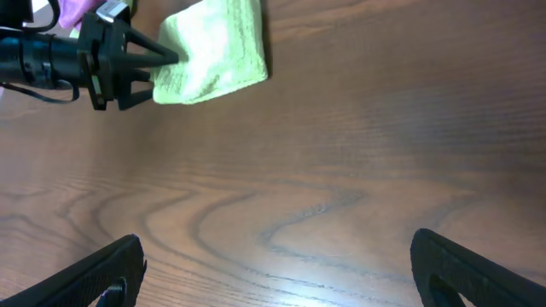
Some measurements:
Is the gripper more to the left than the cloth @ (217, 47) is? No.
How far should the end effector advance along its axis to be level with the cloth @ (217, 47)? 27.7cm.
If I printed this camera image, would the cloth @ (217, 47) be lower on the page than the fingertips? No.
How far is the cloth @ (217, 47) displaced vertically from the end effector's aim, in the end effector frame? 4.9cm up.
